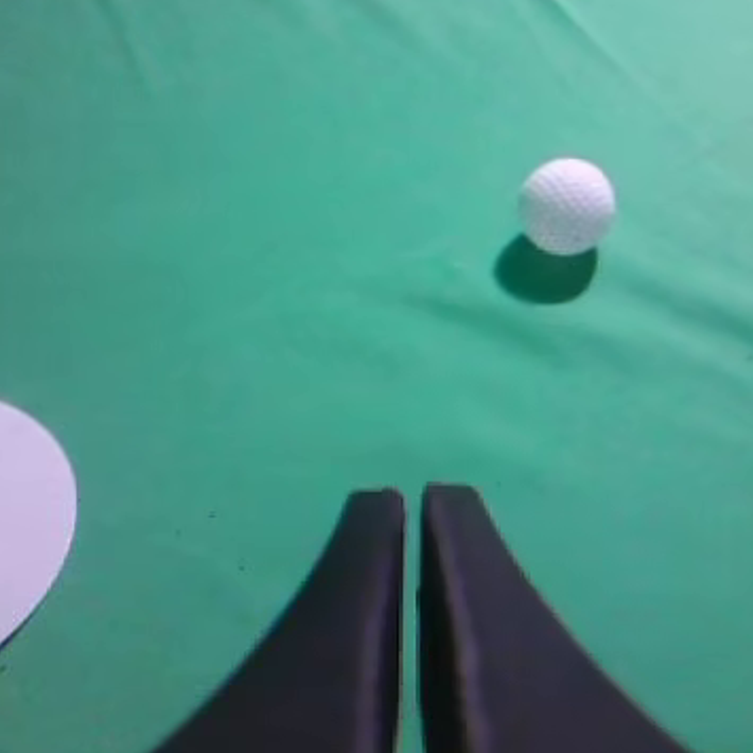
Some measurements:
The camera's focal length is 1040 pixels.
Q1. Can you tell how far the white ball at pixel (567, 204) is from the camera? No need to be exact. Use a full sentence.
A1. The range from the camera to the white ball at pixel (567, 204) is 17 in.

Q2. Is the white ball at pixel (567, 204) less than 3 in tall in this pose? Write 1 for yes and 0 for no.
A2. 1

